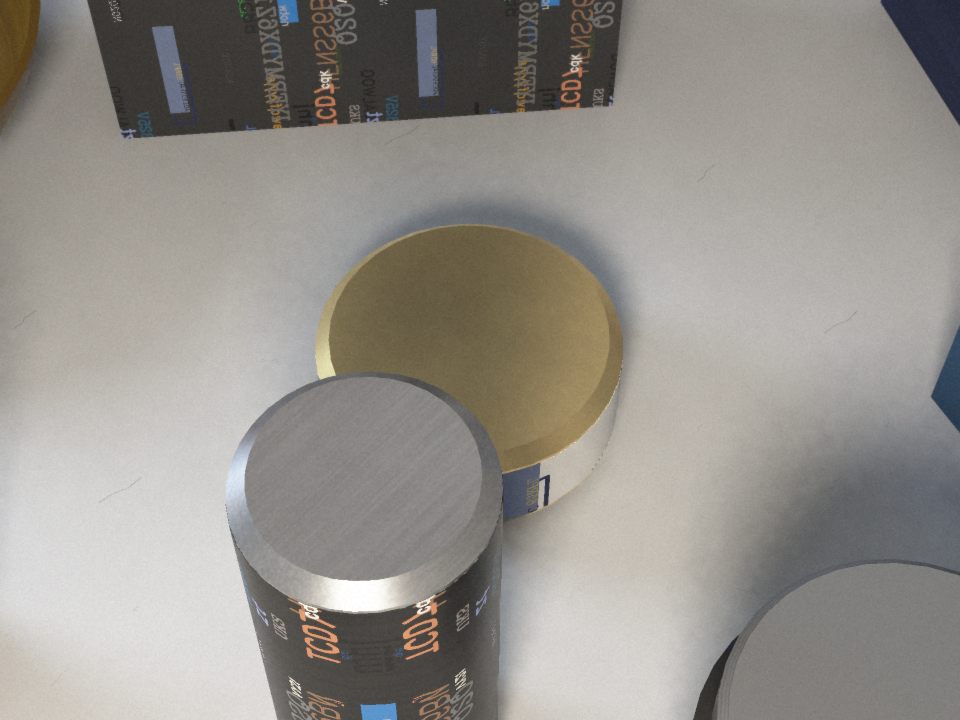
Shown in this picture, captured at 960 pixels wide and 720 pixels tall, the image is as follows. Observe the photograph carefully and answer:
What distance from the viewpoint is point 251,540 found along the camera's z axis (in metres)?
0.308

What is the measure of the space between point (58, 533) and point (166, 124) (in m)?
0.148

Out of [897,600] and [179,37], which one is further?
[179,37]

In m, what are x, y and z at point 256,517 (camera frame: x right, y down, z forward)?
(-0.042, 0.029, 0.309)

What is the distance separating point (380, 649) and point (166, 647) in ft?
0.462

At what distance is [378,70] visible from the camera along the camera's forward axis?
1.730ft

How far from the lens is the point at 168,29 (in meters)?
0.505

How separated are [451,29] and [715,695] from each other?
0.828 feet

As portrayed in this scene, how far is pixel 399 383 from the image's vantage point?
32.6cm

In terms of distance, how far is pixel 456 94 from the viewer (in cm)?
53.9

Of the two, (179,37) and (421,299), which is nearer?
(421,299)

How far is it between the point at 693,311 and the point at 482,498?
20.6 centimetres

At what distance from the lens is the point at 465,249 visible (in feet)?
1.549

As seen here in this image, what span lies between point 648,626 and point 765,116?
0.628ft

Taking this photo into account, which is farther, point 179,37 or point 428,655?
point 179,37

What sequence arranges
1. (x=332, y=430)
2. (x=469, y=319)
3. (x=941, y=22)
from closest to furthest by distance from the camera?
(x=332, y=430) < (x=469, y=319) < (x=941, y=22)

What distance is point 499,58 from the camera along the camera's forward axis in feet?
1.732

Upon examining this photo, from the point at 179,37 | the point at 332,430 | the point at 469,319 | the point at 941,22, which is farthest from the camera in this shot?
the point at 941,22

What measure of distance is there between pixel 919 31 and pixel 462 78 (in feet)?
0.513

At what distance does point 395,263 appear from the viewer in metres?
0.469

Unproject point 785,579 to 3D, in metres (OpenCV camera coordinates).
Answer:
(0.083, 0.060, 0.451)

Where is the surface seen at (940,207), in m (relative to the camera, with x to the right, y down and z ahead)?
(0.146, -0.048, 0.527)

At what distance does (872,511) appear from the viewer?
464 mm
